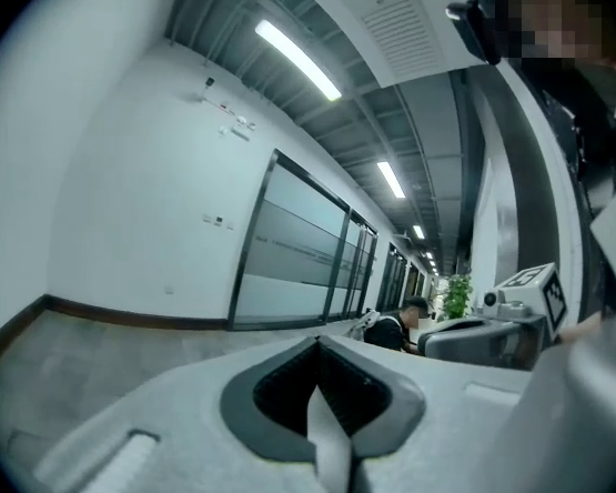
When you look at this picture and think about how far things are from the camera, which would you say is nearer, the green plant at (456,298) or the surface at (171,264)? the surface at (171,264)
Say whether the surface at (393,110) is located less than 4 feet from the camera that shot this. True or false? False.
Pick the farther one: the surface at (426,267) or the surface at (454,130). The more distant is the surface at (426,267).
Camera-to-surface at (285,288) range? It's 8.5 feet away.
Along the viewing direction, how far away is the surface at (375,298)? 14.5 feet, roughly.
The surface at (366,304) is how far from the camera? It's roughly 13.6 feet from the lens.
